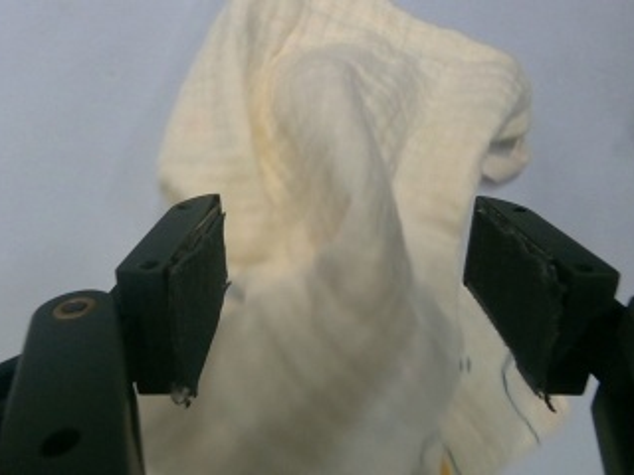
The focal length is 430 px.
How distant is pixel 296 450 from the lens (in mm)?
133

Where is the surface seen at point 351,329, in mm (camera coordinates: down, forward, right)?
(30, 139, 11)

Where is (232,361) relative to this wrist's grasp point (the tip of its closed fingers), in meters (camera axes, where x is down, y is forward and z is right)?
(0.038, 0.026, -0.037)

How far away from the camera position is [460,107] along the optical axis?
0.565 feet

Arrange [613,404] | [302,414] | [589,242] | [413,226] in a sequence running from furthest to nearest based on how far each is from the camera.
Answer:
1. [589,242]
2. [413,226]
3. [302,414]
4. [613,404]

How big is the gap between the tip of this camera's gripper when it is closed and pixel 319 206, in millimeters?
46

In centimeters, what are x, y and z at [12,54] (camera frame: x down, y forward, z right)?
(-7.2, 16.8, -11.9)

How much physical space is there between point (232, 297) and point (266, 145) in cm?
6.0

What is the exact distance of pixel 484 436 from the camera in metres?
0.162

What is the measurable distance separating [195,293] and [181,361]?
0.013 m

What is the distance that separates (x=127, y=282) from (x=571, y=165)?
0.197 m

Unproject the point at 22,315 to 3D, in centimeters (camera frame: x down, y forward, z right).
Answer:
(2.8, 15.1, -10.4)

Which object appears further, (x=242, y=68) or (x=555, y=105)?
(x=555, y=105)

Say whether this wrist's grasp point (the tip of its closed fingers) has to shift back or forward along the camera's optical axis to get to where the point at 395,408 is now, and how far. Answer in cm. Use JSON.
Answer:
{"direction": "forward", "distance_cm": 2.5}

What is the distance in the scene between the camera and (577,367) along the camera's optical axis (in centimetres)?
7.3

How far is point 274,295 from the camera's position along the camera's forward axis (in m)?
0.146

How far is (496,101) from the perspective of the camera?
173mm

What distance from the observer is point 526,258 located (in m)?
0.081

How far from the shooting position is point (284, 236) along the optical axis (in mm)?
155

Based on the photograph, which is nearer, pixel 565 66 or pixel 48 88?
pixel 48 88

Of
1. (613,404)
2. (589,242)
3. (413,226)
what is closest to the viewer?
(613,404)

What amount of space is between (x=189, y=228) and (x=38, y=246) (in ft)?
0.340

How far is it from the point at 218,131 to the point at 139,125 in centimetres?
3.3

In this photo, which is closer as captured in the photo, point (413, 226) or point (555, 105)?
point (413, 226)

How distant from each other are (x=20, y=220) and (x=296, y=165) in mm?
103

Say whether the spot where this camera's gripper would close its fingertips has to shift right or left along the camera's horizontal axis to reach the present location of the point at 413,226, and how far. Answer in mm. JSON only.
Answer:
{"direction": "right", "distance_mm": 25}

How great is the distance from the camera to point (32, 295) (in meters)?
0.153
